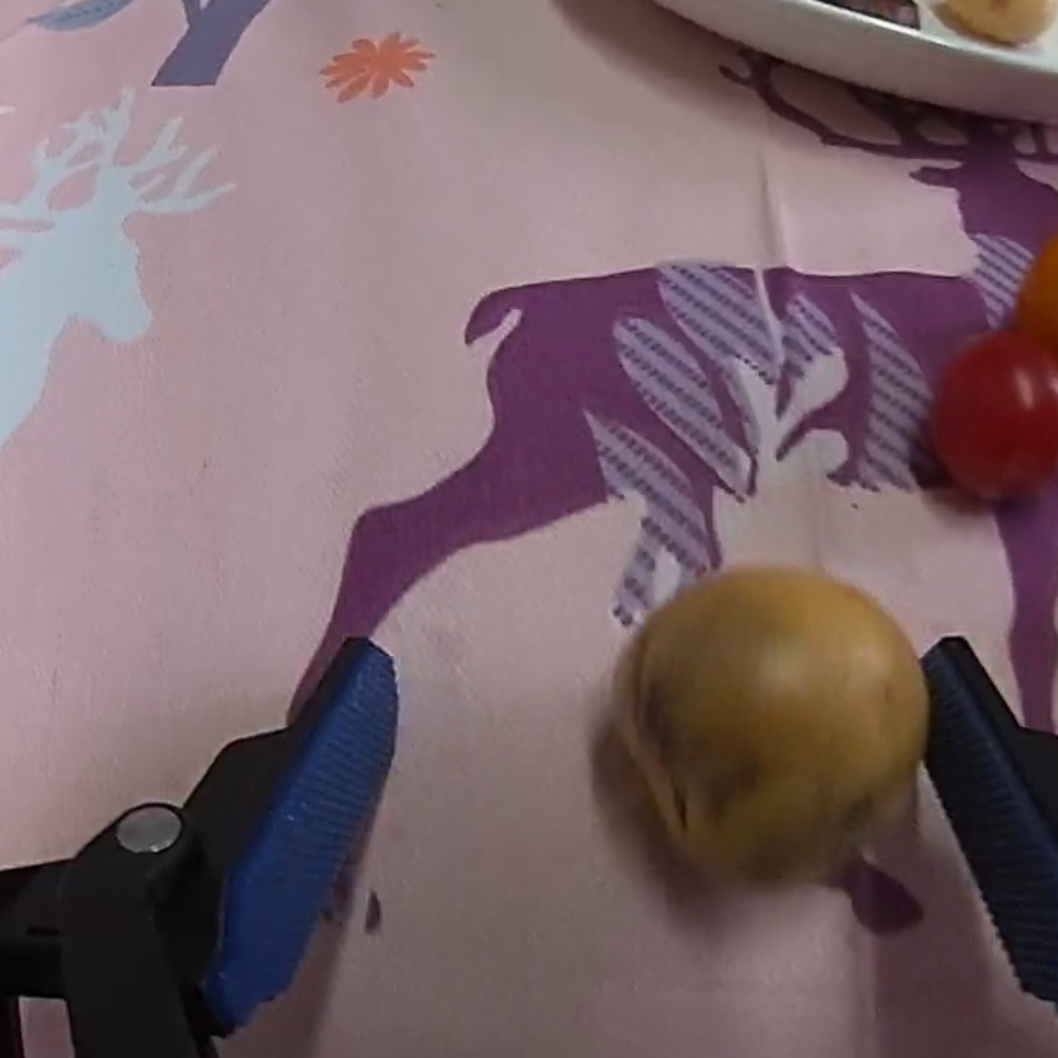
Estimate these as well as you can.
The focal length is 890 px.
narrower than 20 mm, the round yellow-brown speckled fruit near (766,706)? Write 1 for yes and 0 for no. 0
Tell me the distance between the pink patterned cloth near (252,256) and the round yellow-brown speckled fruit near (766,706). Around 151 mm, point to point.
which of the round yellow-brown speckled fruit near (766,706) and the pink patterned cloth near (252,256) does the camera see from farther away The pink patterned cloth is deeper.
